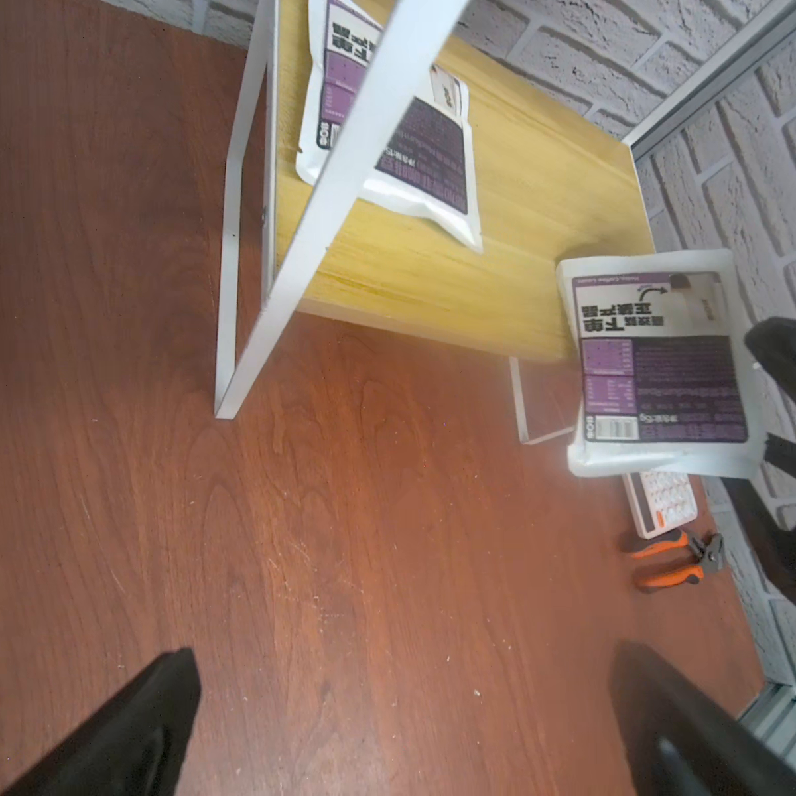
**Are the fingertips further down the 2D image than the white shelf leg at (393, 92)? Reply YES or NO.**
YES

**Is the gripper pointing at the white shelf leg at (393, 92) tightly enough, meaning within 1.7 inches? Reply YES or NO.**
NO

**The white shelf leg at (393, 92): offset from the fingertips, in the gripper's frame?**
left by 0.1 inches; up by 4.0 inches; forward by 2.0 inches

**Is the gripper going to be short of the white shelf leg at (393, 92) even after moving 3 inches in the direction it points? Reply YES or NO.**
NO

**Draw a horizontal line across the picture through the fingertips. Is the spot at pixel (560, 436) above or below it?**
above

